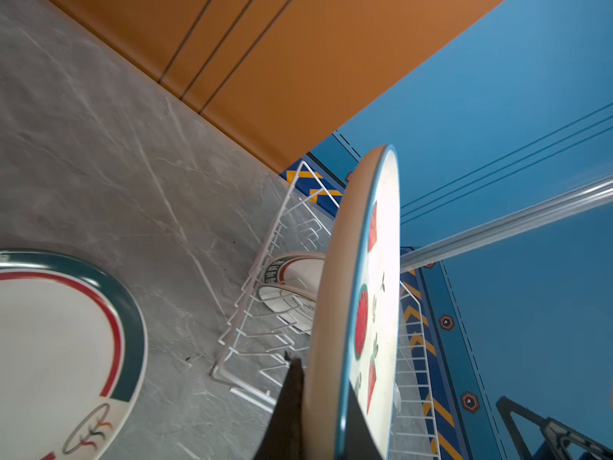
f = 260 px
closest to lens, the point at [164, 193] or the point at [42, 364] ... the point at [42, 364]
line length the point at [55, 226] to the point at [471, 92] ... 63.3 centimetres
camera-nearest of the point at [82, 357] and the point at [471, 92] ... the point at [82, 357]
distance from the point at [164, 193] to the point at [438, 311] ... 83.1 centimetres
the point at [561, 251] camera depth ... 66.5 centimetres
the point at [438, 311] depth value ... 82.3 centimetres
